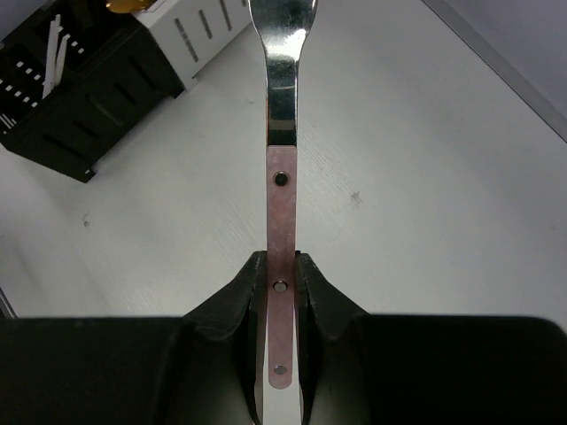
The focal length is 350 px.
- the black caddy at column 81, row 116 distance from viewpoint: 15.2 inches
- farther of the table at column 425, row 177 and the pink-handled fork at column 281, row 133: the table
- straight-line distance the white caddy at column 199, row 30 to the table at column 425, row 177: 13.2 inches
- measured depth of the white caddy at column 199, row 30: 16.6 inches
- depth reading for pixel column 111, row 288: 17.5 inches
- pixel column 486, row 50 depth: 18.5 inches
